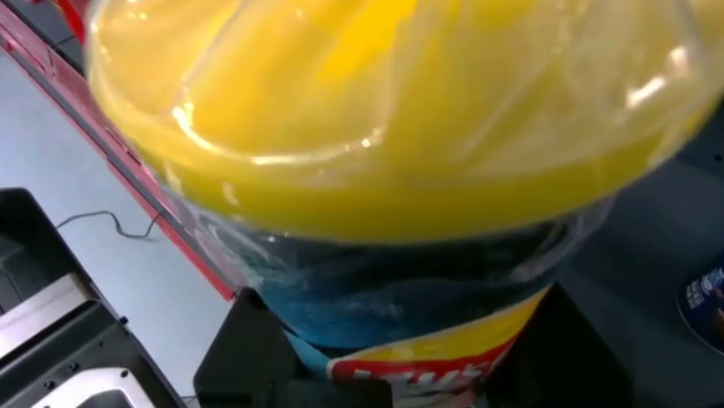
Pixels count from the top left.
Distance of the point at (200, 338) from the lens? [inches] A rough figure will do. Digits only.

46

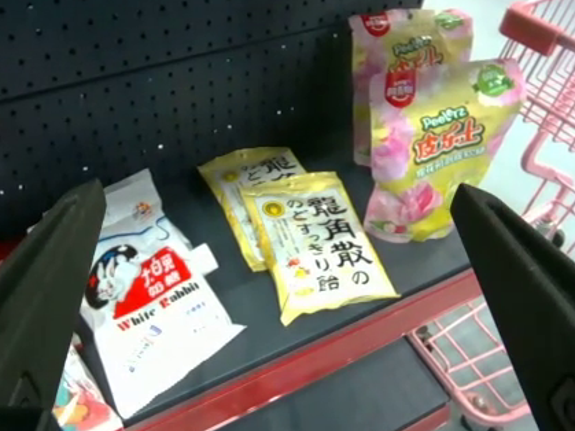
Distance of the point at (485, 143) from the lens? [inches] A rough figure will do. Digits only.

20

